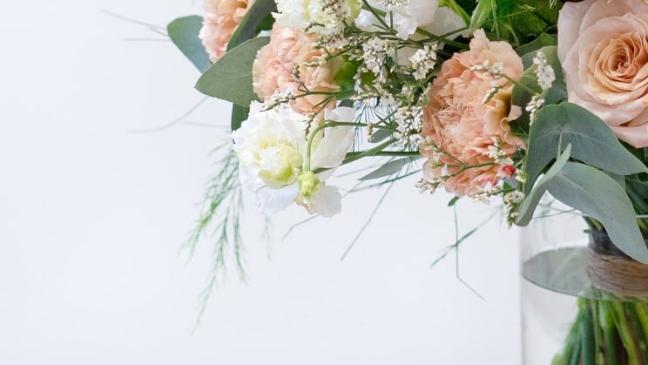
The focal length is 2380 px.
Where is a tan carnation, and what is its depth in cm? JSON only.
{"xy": [472, 118], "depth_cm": 98.2}
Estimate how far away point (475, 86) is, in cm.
98.2
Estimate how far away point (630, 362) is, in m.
1.090
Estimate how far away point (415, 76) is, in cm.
100.9
